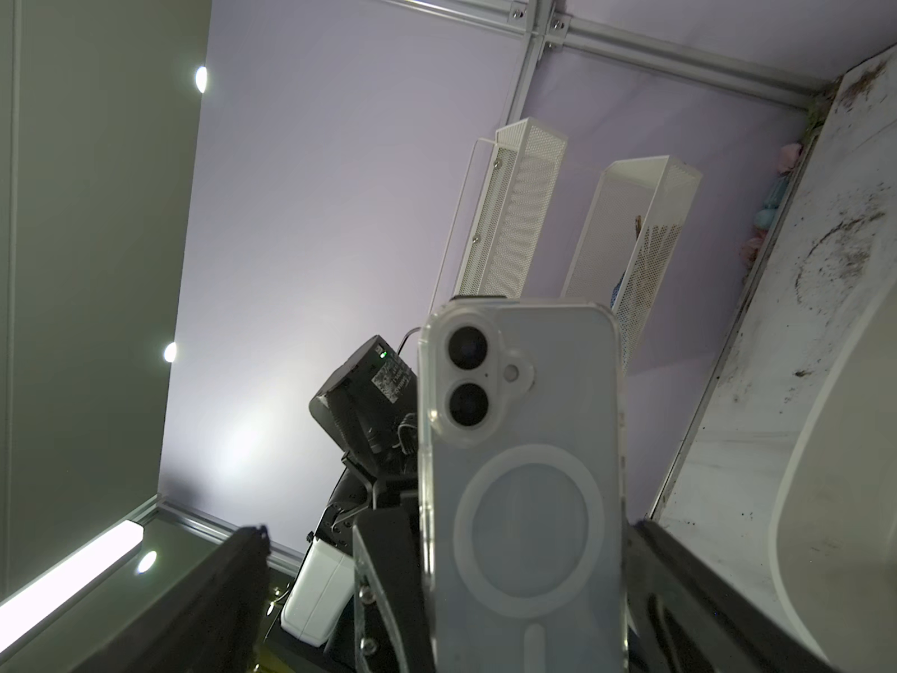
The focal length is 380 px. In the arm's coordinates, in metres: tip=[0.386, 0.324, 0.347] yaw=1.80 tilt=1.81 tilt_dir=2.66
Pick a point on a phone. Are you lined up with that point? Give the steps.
Phone: at (521, 419)
Spot straight below the gripper: (487, 565)
Error right in the picture ≈ 0.034 m
Error up in the picture ≈ -0.010 m, ignoring height (the point only appears above the landing spot because of the viewpoint)
Picture right, in the arm's axes = (cos(yaw), sin(yaw)) = (cos(1.80), sin(1.80)) = (-0.227, 0.974)
Picture up, in the arm's axes = (-sin(yaw), cos(yaw)) = (-0.974, -0.227)
Move = error right · picture right + error up · picture up = 0.034 · (-0.227, 0.974) + (-0.010) · (-0.974, -0.227) = (0.002, 0.035) m
Target = tip + move = (0.386, 0.324) + (0.002, 0.035) = (0.388, 0.359) m
Length of the move = √(0.002² + 0.035²) = 0.035 m
Lined up (within 0.02 m)? 0.035 ≥ 0.02, so no
